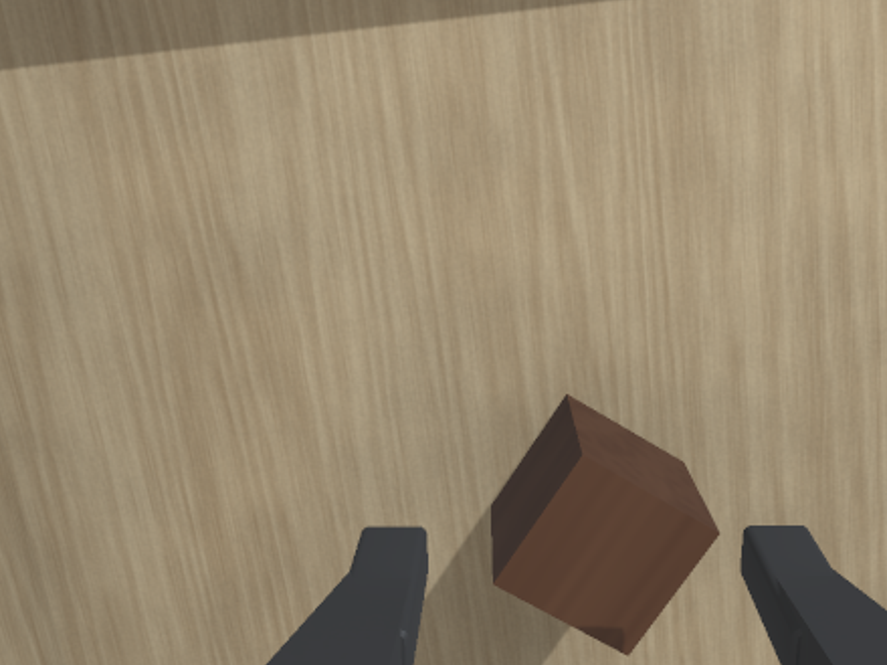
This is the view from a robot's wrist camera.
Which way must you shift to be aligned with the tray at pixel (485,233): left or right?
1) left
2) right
1
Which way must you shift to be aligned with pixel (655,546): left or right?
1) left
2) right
2
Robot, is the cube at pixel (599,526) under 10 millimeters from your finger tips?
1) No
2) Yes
1
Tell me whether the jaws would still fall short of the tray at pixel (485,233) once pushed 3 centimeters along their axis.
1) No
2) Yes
2
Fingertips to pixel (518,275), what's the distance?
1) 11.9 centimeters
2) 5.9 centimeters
2
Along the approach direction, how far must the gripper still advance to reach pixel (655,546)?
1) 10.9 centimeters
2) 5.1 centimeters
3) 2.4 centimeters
3
